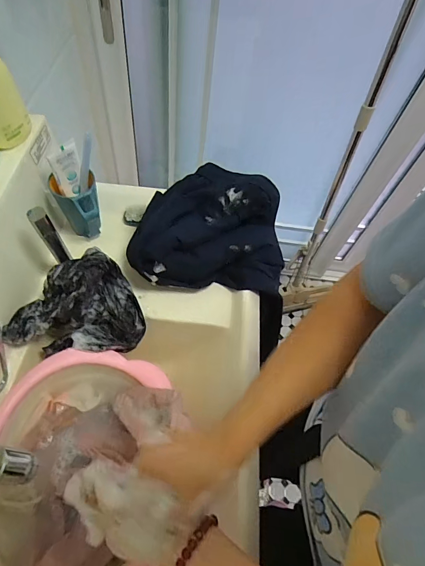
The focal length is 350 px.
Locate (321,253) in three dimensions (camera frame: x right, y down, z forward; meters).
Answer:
(0.449, -0.129, 1.502)

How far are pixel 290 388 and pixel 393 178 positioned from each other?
1071mm

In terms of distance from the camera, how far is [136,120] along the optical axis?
1016mm

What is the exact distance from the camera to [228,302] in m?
0.583

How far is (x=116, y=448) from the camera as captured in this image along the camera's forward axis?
509 millimetres

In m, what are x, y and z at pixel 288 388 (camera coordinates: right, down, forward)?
(0.072, 0.099, 0.351)

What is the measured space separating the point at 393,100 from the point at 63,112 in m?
0.886

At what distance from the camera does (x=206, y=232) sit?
0.550 meters

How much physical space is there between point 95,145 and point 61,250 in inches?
24.89

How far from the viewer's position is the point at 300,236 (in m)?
1.402

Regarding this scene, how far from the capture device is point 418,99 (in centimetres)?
92.2

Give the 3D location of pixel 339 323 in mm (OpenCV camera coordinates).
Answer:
(117, 36, 341)

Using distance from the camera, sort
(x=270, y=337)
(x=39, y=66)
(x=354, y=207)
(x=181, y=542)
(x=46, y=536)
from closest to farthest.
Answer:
(x=181, y=542) < (x=46, y=536) < (x=270, y=337) < (x=39, y=66) < (x=354, y=207)

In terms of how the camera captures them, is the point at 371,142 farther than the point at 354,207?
No

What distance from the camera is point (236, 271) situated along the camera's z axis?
57.4cm

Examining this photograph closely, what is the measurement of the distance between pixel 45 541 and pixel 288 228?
3.871 ft

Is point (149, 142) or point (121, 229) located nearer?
point (121, 229)

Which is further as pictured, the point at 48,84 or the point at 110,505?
the point at 48,84

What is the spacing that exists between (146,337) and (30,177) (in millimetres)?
316

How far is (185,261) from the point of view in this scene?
53.6cm

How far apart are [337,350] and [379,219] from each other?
1181 mm

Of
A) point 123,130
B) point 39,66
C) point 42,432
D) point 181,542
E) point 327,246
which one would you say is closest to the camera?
point 181,542

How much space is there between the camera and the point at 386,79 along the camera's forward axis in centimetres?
85.6
